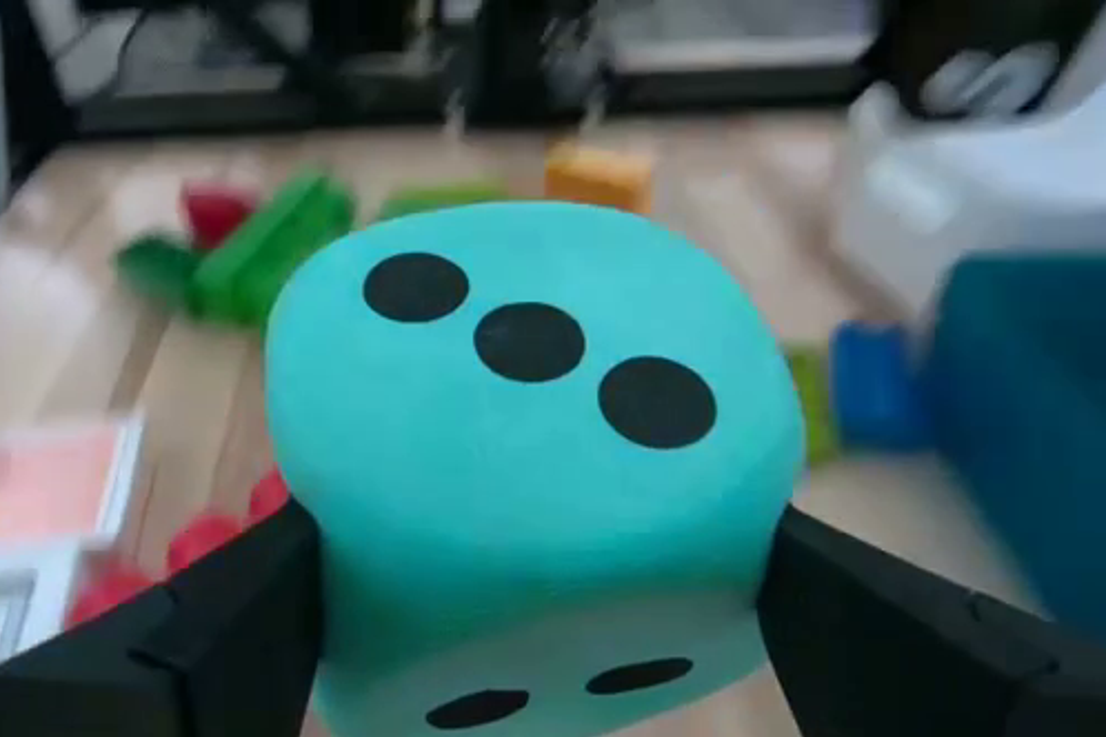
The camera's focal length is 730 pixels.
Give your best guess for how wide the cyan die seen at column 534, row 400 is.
68 millimeters.
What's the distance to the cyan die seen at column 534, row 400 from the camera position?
95 millimeters.
